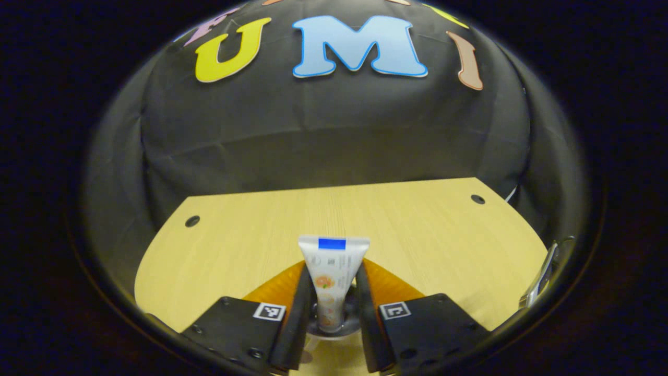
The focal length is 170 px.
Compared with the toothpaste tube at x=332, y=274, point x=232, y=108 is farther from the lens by 12.8 inches.
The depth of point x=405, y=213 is 16.4 inches.
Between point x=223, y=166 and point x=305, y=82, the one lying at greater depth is point x=223, y=166.
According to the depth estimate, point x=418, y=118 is 17.9 inches from the camera.
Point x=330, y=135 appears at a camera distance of 19.8 inches.
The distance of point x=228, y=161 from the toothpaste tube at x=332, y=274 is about 24.2 inches.
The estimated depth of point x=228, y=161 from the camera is 21.1 inches.
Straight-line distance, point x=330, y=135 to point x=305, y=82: 8.5 inches.
